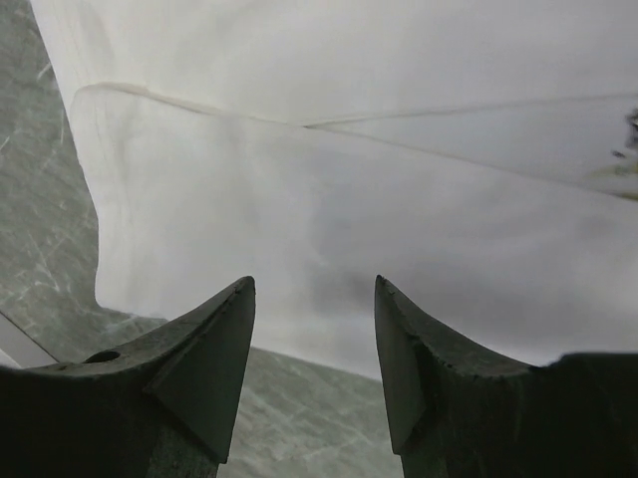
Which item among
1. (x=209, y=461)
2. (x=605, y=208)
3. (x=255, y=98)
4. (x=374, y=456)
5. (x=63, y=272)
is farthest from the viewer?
(x=63, y=272)

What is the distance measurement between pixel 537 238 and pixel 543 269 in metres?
0.013

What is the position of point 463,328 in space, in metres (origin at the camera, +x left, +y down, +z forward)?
(-0.061, 0.041, 0.175)

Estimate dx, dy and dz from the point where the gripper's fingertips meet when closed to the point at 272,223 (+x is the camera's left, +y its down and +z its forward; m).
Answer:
(0.021, -0.025, 0.040)

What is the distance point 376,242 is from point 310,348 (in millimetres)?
75

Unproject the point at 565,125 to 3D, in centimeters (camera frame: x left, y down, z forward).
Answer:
(-8.2, -3.8, 13.3)

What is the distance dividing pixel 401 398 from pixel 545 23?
124mm

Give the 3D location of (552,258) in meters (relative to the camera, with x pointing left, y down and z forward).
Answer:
(-0.088, 0.008, 0.151)

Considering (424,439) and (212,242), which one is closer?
(424,439)

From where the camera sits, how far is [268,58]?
160 mm

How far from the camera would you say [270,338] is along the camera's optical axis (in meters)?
0.218

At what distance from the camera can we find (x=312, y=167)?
0.562 feet

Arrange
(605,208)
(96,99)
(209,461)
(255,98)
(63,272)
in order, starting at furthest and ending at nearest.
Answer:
(63,272) → (96,99) → (255,98) → (605,208) → (209,461)

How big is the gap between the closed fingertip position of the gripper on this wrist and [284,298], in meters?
0.059

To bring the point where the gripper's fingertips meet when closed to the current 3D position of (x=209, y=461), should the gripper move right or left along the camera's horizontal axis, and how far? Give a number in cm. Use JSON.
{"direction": "left", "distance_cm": 2.3}

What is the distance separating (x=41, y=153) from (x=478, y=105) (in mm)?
237

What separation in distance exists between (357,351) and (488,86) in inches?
5.32

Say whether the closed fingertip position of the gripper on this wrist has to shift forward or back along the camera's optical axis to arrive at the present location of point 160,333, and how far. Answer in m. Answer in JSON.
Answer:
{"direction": "back", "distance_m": 0.058}

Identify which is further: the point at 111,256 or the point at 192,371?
the point at 111,256

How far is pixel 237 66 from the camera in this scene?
16.5 cm

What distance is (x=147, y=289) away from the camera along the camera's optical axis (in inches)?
9.39

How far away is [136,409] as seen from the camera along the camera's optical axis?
58 mm

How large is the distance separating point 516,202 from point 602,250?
1.39 inches

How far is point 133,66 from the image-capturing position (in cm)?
18.3

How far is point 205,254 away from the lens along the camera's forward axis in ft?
0.693

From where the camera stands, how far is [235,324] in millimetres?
117
